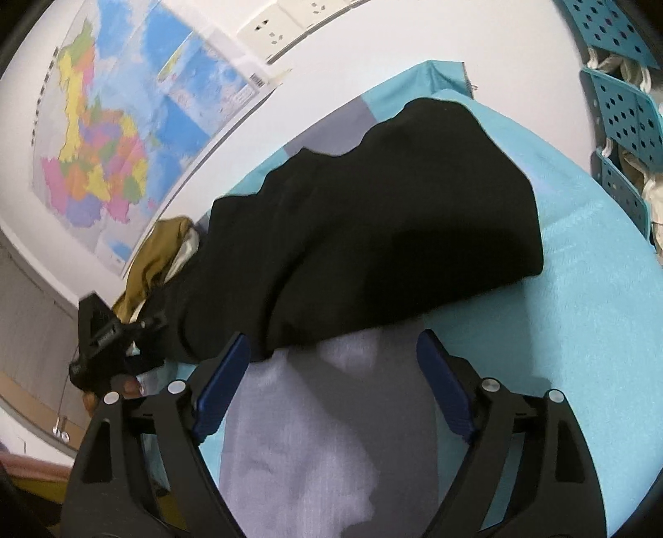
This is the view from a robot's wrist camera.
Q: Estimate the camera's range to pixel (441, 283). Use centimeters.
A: 11.7 centimeters
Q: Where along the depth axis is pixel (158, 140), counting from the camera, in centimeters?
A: 40.2 centimeters
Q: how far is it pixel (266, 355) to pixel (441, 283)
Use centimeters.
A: 13.4 centimeters
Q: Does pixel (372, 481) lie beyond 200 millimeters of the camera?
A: No
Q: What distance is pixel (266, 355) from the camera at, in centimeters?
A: 17.9 centimeters
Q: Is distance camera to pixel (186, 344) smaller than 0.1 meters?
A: No
